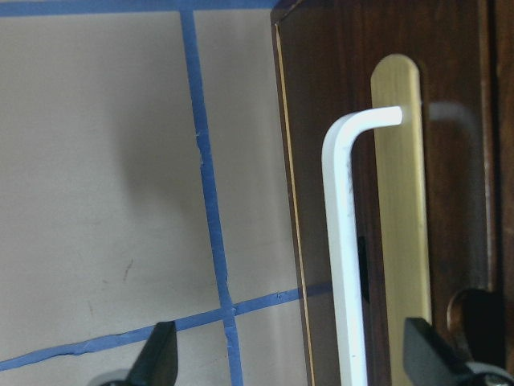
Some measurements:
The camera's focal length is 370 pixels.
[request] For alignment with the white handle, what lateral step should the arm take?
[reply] 2.0 cm right
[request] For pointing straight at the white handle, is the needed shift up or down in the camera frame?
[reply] up
